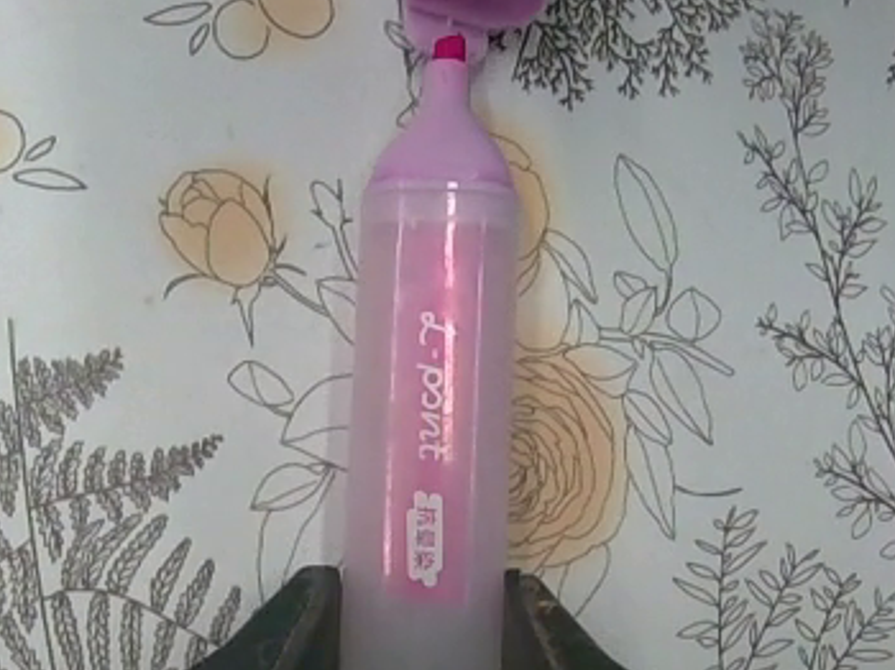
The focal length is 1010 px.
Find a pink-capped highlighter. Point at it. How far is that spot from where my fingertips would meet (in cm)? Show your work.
Where the fingertips would meet: at (417, 596), depth ~ 14.9 cm
Pink-capped highlighter: at (438, 228), depth ~ 14.3 cm
Ahead = object depth - fingertip depth = 14.3 - 14.9 = -0.6 cm
Right of the fingertips ~ 0.3 cm
Down from the fingertips ~ -5.3 cm
Straight-line distance = sqrt(ahead**2 + right**2 + down**2) = sqrt((-0.6)**2 + 0.3**2 + (-5.3)**2) = 5.3 cm
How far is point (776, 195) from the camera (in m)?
0.173
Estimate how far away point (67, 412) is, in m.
0.147
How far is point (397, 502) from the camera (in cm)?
14.1
